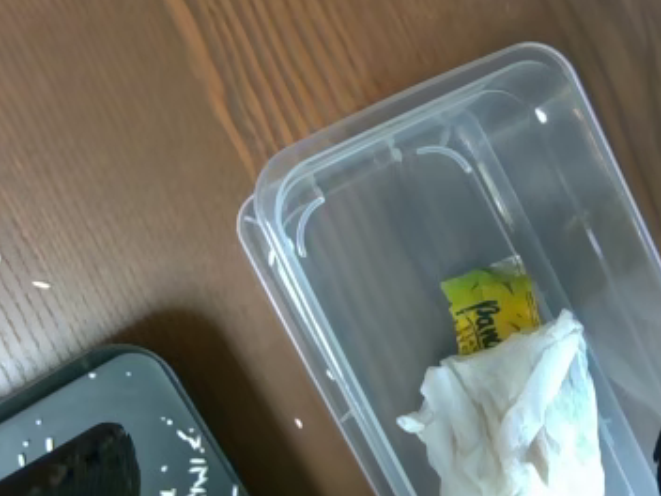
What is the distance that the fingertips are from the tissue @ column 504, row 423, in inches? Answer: 8.5
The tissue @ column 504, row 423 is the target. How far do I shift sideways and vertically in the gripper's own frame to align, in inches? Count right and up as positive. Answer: (2.2, -5.5)
